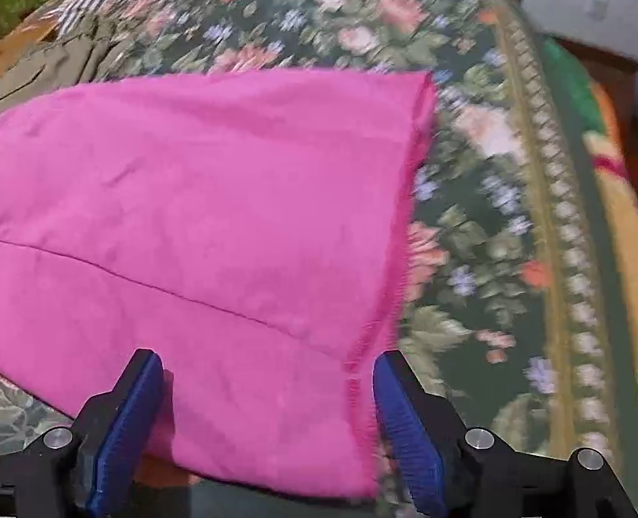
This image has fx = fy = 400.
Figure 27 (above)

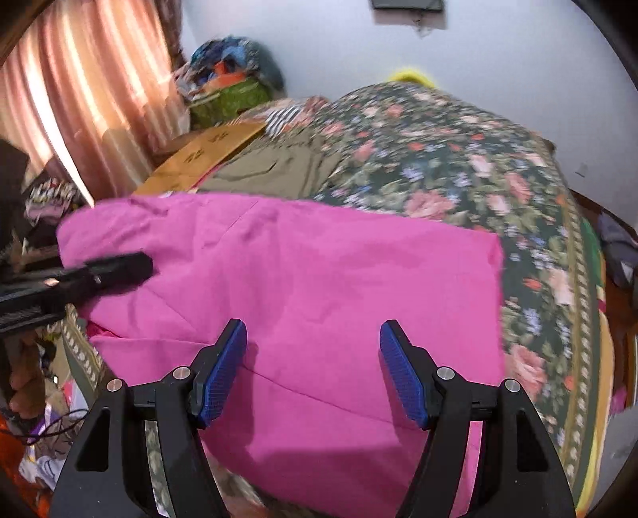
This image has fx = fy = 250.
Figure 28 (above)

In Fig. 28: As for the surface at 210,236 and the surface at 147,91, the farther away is the surface at 147,91.
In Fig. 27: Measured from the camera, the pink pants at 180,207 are 16.0cm away.
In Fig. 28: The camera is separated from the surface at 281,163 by 38.0cm.
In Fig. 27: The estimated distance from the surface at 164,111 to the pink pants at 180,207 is 7.7cm.
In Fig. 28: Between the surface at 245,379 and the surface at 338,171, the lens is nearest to the surface at 245,379.
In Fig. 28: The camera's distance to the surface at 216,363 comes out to 7.5cm.
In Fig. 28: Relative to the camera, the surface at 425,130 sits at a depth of 41.2cm.
